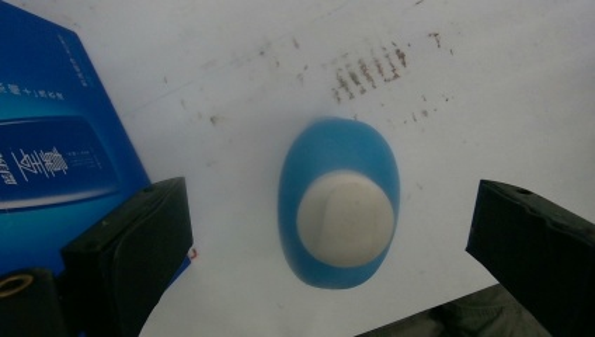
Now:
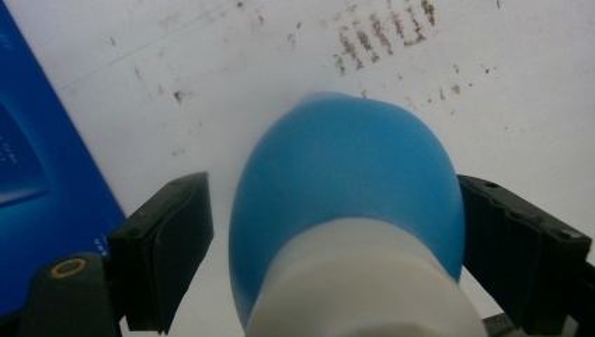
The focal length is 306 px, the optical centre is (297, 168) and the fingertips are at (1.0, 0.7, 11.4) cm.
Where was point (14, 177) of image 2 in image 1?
[95, 179]
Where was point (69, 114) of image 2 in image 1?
[128, 134]
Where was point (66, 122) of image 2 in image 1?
[126, 141]
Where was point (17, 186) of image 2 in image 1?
[97, 186]
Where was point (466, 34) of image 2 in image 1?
[429, 73]
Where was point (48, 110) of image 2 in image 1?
[115, 131]
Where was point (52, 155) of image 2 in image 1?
[119, 164]
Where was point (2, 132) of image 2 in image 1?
[92, 147]
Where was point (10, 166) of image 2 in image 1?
[96, 171]
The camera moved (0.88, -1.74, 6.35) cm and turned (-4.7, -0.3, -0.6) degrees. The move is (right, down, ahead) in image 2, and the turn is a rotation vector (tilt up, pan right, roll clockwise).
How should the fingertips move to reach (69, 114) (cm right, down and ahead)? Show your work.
In image 1: (128, 134)
Lens distortion: small
With the camera's turn undone = (128, 134) rotated by (4.7, 0.3, 0.6) degrees = (128, 107)
Shift in x = 128 - 69 = 59 px
Pixels from centre = 128 - 297 = -169 px
Depth = (focal length * move right - pixels from centre * move ahead) / shift = (306 * 0.88 - (-169) * 6.35) / 59 = (269.28 - (-1073.15)) / 59 = 1342.43 / 59 = 22.8 cm
Right of the camera ≈ -17.3 cm
Down from the camera ≈ -4.1 cm
Offset = (right, down, depth) - fingertips = (-17.3, -4.1, 22.8) - (1.0, 0.7, 11.4) = (-18.3, -4.8, 11.4) cm
If I closed now, would that point be between the fingertips? no
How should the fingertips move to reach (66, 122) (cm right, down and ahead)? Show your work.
In image 1: (126, 141)
Lens distortion: small
With the camera's turn undone = (126, 141) rotated by (4.7, 0.3, 0.6) degrees = (127, 114)
Shift in x = 127 - 66 = 61 px
Pixels from centre = 127 - 297 = -170 px
Depth = (focal length * move right - pixels from centre * move ahead) / shift = (306 * 0.88 - (-170) * 6.35) / 61 = (269.28 - (-1079.5)) / 61 = 1348.78 / 61 = 22.1 cm
Right of the camera ≈ -16.9 cm
Down from the camera ≈ -3.4 cm
Offset = (right, down, depth) - fingertips = (-16.9, -3.4, 22.1) - (1.0, 0.7, 11.4) = (-17.9, -4.1, 10.7) cm
If I closed now, would that point be between the fingertips? no
